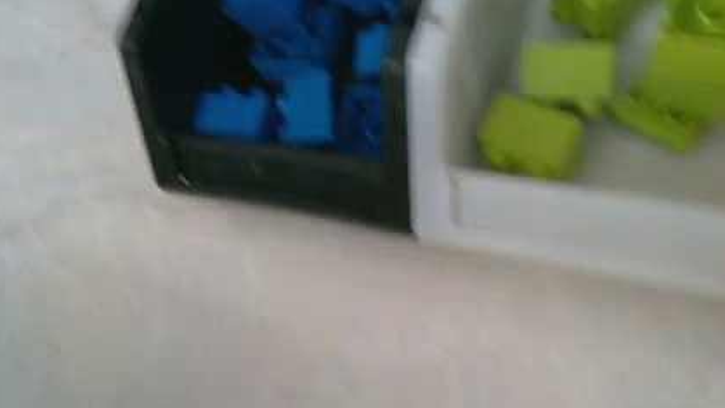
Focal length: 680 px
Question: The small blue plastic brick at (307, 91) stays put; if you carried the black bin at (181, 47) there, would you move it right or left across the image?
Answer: right

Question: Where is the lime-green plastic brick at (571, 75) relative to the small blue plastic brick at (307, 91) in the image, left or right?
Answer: right

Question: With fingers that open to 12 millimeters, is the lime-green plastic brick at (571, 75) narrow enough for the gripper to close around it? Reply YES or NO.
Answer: NO

